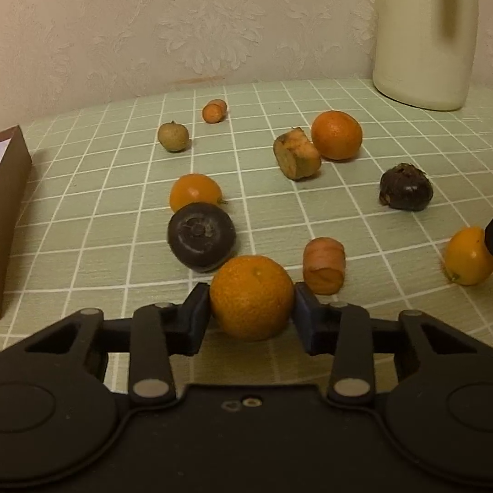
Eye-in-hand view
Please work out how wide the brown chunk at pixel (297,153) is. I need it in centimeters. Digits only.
3.1
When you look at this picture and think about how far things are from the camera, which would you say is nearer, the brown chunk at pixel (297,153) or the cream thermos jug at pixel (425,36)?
brown chunk
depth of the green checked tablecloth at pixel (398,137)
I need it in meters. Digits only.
0.303
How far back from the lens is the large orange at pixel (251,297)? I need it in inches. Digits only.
5.0
